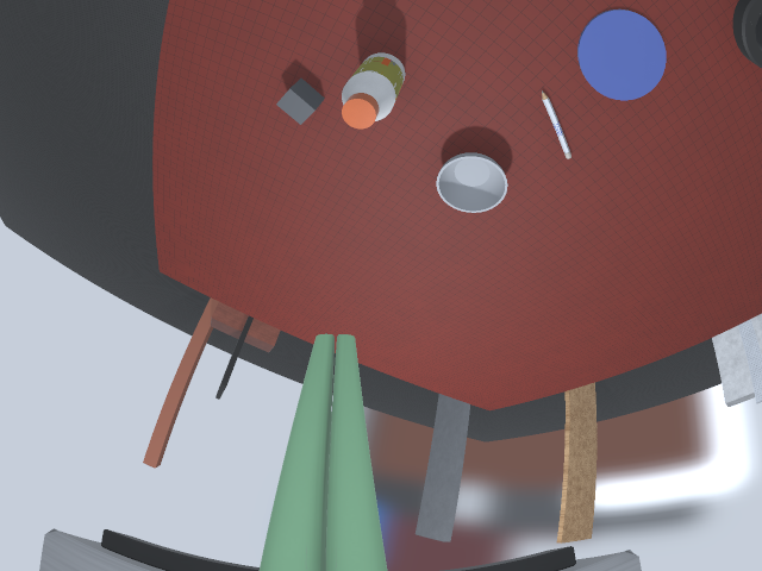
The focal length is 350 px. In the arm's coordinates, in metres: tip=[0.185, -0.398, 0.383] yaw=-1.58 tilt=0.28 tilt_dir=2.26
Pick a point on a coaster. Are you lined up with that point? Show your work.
Coaster: at (622, 55)
Where the gripper would land: (426, 52)
Offset right in the image ≈ 0.198 m
Offset up in the image ≈ 0.057 m
Image right, in the arm's axes = (cos(yaw), sin(yaw)) = (cos(-1.58), sin(-1.58)) = (-0.009, -1.000)
Image up, in the arm's axes = (-sin(yaw), cos(yaw)) = (1.000, -0.009)
Move = offset right × image right + offset up × image up = 0.198 × (-0.009, -1.000) + 0.057 × (1.000, -0.009) = (0.055, -0.199) m
Goal = tip + move = (0.185, -0.398) + (0.055, -0.199) = (0.240, -0.597) m
Distance to move = √(0.055² + (-0.199)²) = 0.206 m
Lined up (within 0.02 m)? 0.206 ≥ 0.02, so no
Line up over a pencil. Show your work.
Pencil: at (556, 125)
Where the gripper would land: (426, 52)
Offset right in the image ≈ 0.154 m
Offset up in the image ≈ -0.049 m
Image right, in the arm's axes = (cos(yaw), sin(yaw)) = (cos(-1.58), sin(-1.58)) = (-0.009, -1.000)
Image up, in the arm's axes = (-sin(yaw), cos(yaw)) = (1.000, -0.009)
Move = offset right × image right + offset up × image up = 0.154 × (-0.009, -1.000) + (-0.049) × (1.000, -0.009) = (-0.050, -0.154) m
Goal = tip + move = (0.185, -0.398) + (-0.050, -0.154) = (0.135, -0.552) m
Distance to move = √((-0.050)² + (-0.154)²) = 0.162 m
Lined up before moving (within 0.02 m)? 0.162 ≥ 0.02, so no
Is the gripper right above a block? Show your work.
Block: at (300, 101)
Where the gripper would land: (426, 52)
Offset right in the image ≈ -0.129 m
Offset up in the image ≈ -0.058 m
Image right, in the arm's axes = (cos(yaw), sin(yaw)) = (cos(-1.58), sin(-1.58)) = (-0.009, -1.000)
Image up, in the arm's axes = (-sin(yaw), cos(yaw)) = (1.000, -0.009)
Move = offset right × image right + offset up × image up = -0.129 × (-0.009, -1.000) + (-0.058) × (1.000, -0.009) = (-0.057, 0.130) m
Goal = tip + move = (0.185, -0.398) + (-0.057, 0.130) = (0.128, -0.268) m
Distance to move = √((-0.057)² + 0.130²) = 0.142 m
Lined up (within 0.02 m)? 0.142 ≥ 0.02, so no
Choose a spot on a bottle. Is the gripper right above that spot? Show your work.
Bottle: at (372, 91)
Where the gripper would land: (426, 52)
Offset right in the image ≈ -0.038 m
Offset up in the image ≈ -0.015 m
Image right, in the arm's axes = (cos(yaw), sin(yaw)) = (cos(-1.58), sin(-1.58)) = (-0.009, -1.000)
Image up, in the arm's axes = (-sin(yaw), cos(yaw)) = (1.000, -0.009)
Move = offset right × image right + offset up × image up = -0.038 × (-0.009, -1.000) + (-0.015) × (1.000, -0.009) = (-0.015, 0.038) m
Goal = tip + move = (0.185, -0.398) + (-0.015, 0.038) = (0.170, -0.360) m
Distance to move = √((-0.015)² + 0.038²) = 0.041 m
Lined up (within 0.02 m)? 0.041 ≥ 0.02, so no
